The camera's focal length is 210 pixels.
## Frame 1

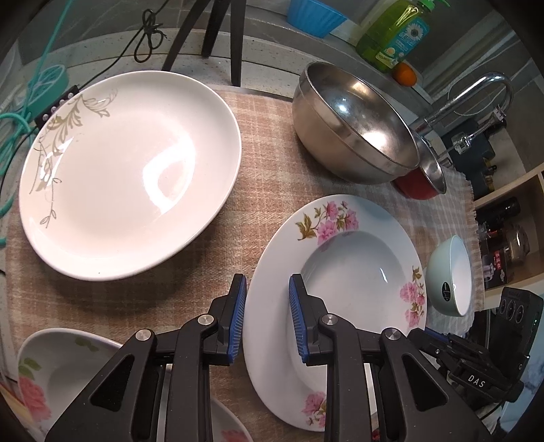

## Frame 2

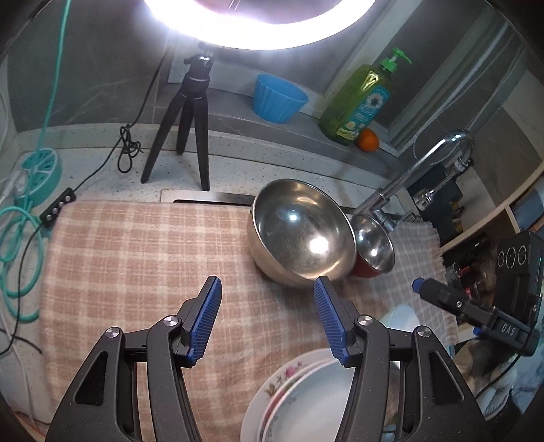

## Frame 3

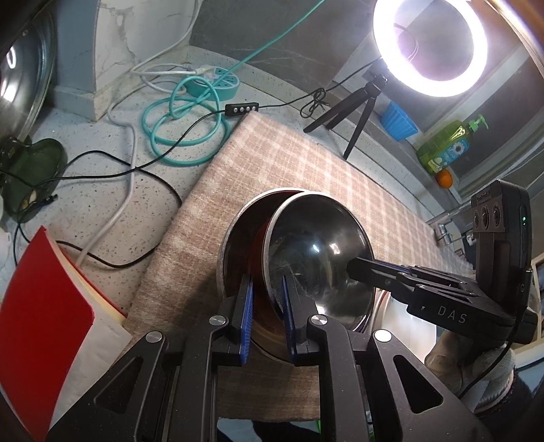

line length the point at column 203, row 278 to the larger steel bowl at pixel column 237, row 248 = 3 in.
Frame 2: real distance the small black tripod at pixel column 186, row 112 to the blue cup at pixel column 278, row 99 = 7 in.
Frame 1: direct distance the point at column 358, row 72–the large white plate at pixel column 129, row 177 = 18 in.
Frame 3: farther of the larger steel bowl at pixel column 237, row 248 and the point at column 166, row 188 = The point at column 166, row 188.
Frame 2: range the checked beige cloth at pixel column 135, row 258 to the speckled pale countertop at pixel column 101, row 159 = 9 in.
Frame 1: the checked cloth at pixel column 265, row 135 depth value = 7 in.
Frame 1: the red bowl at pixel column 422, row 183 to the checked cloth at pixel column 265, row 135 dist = 8 in.
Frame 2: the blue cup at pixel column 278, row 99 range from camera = 13 in.
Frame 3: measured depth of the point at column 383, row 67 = 10 in.
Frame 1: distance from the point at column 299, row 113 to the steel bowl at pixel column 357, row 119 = 4 in.
